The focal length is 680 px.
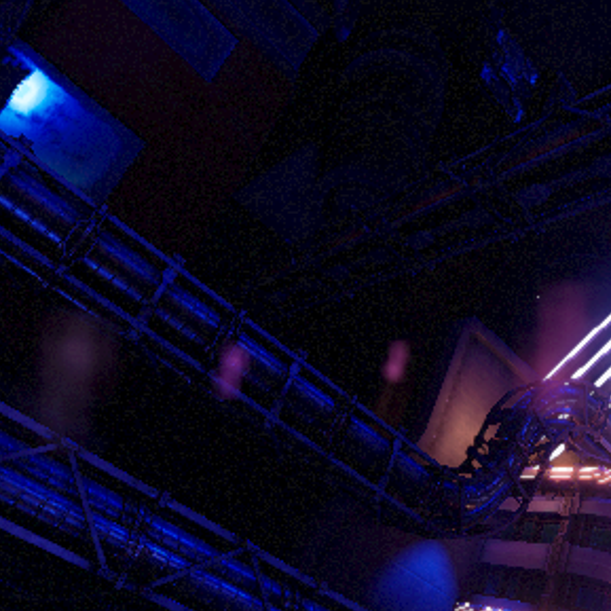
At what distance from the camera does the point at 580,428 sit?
98.8 ft

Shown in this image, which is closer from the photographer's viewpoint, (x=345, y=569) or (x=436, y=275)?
(x=345, y=569)

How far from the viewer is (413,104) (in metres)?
43.6

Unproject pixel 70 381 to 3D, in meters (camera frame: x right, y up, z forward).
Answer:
(-9.46, -3.22, 27.54)

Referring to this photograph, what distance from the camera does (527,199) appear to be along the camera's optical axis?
71.0ft

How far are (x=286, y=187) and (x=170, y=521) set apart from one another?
33347 millimetres

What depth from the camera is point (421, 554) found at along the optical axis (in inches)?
1283

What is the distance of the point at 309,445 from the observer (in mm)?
21545

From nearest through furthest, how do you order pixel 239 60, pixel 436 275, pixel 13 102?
pixel 13 102 → pixel 239 60 → pixel 436 275

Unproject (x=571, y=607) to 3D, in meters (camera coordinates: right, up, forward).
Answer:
(12.20, -13.88, 29.37)

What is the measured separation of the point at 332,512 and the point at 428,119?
30380 mm

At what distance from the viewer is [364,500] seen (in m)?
23.9

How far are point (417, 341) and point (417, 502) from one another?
17925 mm

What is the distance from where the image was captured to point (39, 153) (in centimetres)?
2915

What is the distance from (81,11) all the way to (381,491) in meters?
24.5

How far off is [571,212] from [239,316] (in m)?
10.8

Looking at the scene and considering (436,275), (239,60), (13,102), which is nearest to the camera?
(13,102)

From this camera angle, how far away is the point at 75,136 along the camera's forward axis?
99.2ft

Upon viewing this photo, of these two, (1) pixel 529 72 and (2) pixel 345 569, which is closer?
(2) pixel 345 569

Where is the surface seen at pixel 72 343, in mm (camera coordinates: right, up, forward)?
(-9456, -1697, 27930)

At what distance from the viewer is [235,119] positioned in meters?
35.1

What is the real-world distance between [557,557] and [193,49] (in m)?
30.2
